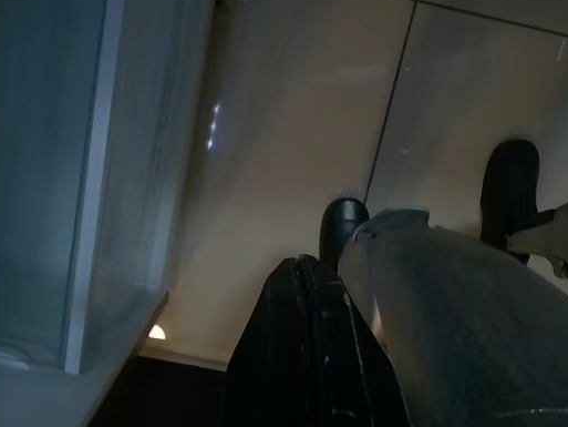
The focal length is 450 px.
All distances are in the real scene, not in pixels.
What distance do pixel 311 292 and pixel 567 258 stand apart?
439 millimetres

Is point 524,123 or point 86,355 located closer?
point 86,355

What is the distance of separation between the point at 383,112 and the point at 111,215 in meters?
0.441

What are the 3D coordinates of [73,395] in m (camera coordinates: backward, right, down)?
(-0.260, -0.126, 0.108)

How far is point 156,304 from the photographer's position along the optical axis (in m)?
0.510

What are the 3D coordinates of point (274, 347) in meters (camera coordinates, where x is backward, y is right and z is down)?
(-0.072, -0.002, 0.022)

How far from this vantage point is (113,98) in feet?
0.805

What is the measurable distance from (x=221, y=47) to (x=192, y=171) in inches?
6.35

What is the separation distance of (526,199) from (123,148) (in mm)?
522

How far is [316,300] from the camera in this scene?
3.13 inches

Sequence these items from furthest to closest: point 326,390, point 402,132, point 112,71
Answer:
point 402,132 → point 112,71 → point 326,390

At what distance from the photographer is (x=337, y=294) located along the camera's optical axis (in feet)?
0.267

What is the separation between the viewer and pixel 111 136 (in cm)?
25.2

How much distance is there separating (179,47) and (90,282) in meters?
0.278

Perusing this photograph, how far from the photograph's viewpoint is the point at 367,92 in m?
0.613

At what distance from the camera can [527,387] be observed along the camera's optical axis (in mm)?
119

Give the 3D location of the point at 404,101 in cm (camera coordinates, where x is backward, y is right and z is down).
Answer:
(-61.7, 16.3, -15.1)

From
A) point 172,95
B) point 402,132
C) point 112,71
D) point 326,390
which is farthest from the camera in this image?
point 402,132

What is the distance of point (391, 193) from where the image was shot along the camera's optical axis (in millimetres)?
640

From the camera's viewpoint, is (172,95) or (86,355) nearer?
(86,355)

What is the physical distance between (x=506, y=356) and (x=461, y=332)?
18 mm

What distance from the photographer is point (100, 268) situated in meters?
0.276

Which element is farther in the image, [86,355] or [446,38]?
[446,38]
